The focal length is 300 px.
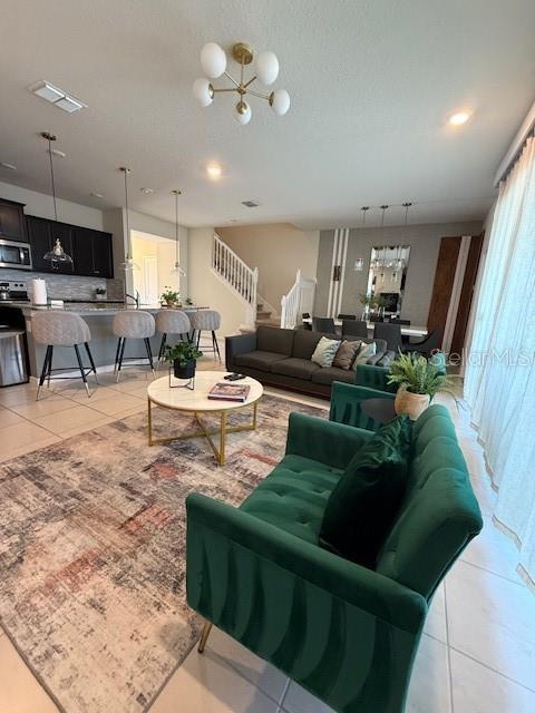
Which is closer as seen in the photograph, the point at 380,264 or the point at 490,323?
the point at 490,323

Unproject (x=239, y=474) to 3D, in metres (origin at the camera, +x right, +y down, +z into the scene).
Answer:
(-0.21, 0.87, 2.23)

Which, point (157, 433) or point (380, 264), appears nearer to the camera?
point (157, 433)

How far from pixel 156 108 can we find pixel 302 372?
2992 millimetres

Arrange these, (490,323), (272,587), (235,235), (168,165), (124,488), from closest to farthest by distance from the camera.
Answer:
(272,587) < (124,488) < (490,323) < (168,165) < (235,235)

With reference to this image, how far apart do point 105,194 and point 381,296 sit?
5.86 meters

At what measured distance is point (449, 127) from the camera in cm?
274

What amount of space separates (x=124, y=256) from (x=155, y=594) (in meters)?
6.36

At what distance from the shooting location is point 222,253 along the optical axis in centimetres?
757

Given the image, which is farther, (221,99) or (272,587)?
(221,99)

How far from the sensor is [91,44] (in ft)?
6.61

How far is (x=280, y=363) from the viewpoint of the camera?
3906mm

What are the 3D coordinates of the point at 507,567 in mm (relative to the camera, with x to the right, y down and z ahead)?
(1293, 1137, 1616)

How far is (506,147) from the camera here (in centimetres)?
305

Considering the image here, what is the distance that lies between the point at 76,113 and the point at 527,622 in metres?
4.79

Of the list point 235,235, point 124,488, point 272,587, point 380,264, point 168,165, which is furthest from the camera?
point 235,235

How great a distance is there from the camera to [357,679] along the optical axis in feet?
2.59

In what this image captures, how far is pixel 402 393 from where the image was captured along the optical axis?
191 cm

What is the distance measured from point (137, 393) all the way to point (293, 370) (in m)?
1.98

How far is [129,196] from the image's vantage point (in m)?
5.32

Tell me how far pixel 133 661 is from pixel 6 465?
6.02 feet

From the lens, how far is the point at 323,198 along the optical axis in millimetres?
4969

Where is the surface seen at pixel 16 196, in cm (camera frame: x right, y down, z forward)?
(-431, -274, 515)
